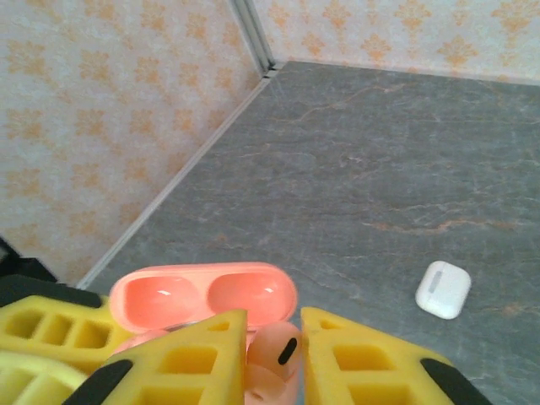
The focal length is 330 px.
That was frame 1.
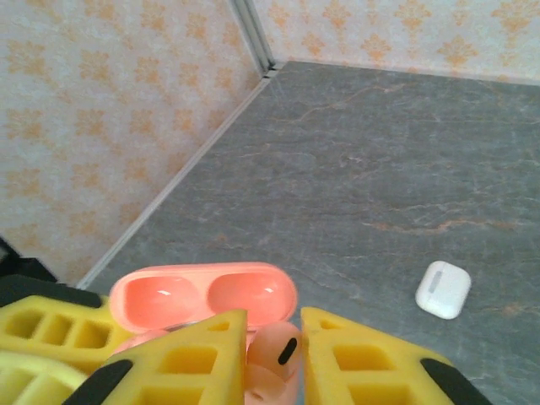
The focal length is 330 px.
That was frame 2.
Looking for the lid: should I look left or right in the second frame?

left

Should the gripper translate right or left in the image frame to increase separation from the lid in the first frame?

right

